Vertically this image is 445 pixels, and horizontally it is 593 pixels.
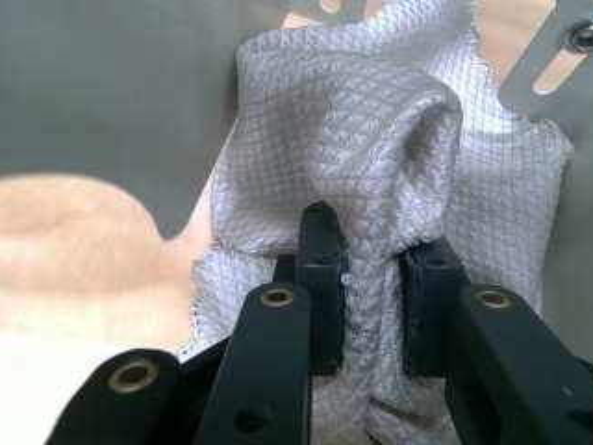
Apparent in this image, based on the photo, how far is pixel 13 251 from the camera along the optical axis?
0.380 ft

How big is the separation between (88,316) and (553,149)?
149 mm

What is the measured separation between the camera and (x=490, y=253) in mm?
107

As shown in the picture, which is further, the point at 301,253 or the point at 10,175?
the point at 10,175

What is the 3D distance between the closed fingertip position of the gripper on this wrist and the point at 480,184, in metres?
0.044

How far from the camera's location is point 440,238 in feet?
0.291

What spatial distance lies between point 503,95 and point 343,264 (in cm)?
10.0

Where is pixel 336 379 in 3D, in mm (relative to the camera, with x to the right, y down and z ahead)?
(9, 33, 85)

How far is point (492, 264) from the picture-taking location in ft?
0.347

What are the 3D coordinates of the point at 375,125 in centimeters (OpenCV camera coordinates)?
(1.7, -2.1, 8.5)

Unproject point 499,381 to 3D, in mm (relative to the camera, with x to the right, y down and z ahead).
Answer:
(29, 22, 54)

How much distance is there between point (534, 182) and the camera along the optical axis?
0.389 ft

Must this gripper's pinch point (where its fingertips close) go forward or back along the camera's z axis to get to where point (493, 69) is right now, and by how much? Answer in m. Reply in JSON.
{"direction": "forward", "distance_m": 0.031}

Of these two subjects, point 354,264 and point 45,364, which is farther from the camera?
point 45,364

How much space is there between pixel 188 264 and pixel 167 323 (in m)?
0.016

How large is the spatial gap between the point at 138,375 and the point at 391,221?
56mm

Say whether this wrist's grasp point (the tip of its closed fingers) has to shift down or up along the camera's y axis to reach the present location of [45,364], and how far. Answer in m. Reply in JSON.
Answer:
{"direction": "down", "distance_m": 0.027}

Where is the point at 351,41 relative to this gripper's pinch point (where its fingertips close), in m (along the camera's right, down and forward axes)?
(0.000, -0.067, 0.018)

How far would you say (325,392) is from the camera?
86 millimetres

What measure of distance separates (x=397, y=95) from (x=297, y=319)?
5.2 centimetres

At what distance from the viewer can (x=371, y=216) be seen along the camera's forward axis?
0.084m

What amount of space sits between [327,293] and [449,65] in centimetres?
10.4

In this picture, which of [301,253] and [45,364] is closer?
[301,253]

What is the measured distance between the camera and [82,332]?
0.109 meters

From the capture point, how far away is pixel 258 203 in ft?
0.359
